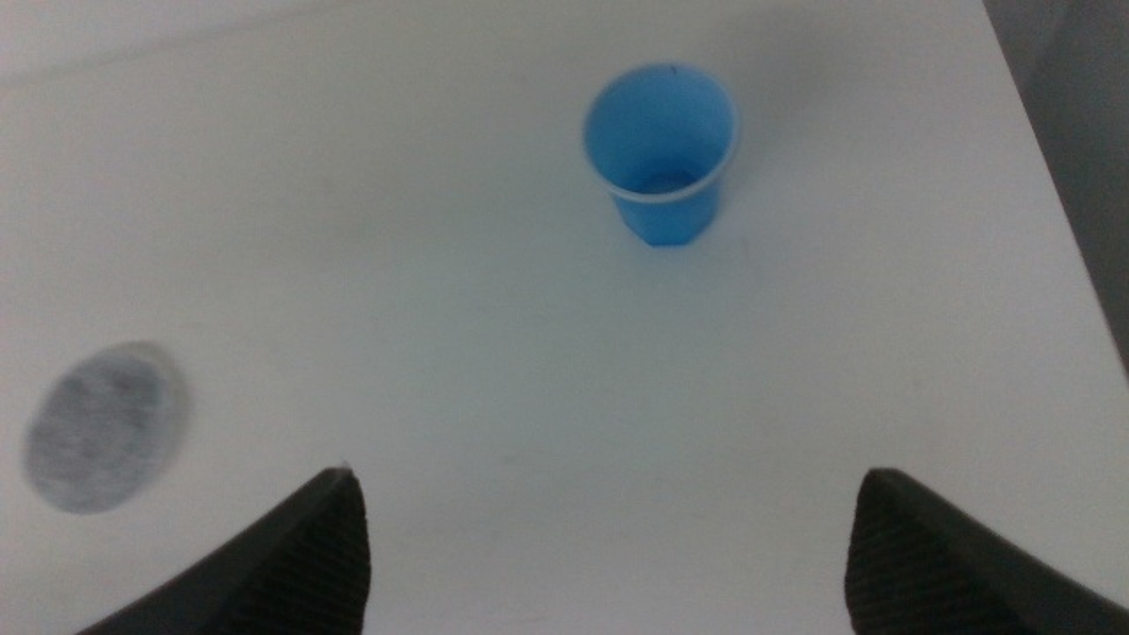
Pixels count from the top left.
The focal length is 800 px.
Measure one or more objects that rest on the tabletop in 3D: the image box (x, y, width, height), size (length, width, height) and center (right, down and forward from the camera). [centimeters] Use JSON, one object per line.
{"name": "blue plastic cup", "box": [584, 64, 155, 183], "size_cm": [7.0, 6.6, 7.6], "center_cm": [5.1, -7.1, 39.2]}

